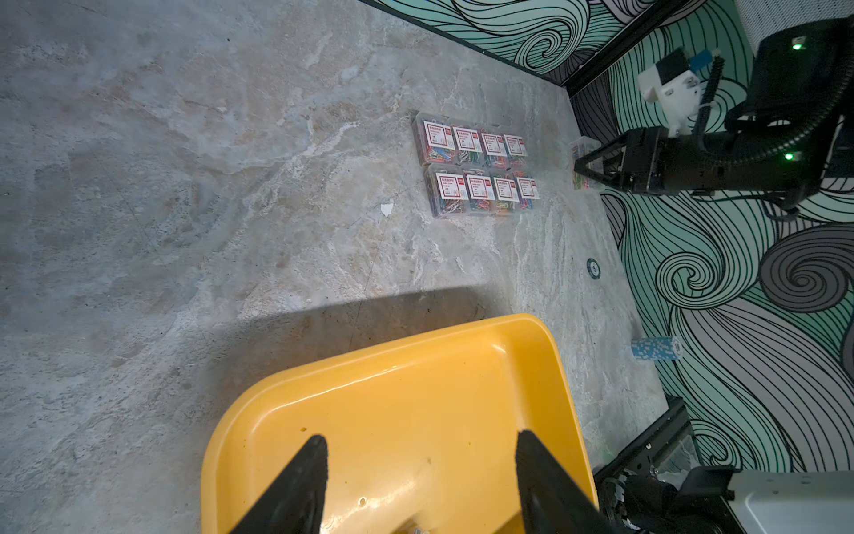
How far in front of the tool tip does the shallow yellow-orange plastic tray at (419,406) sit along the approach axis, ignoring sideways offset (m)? 0.162 meters
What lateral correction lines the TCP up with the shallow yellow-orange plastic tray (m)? left: 0.002 meters
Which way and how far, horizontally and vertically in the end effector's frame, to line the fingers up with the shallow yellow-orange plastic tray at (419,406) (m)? left: 0.002 meters / down: 0.175 meters
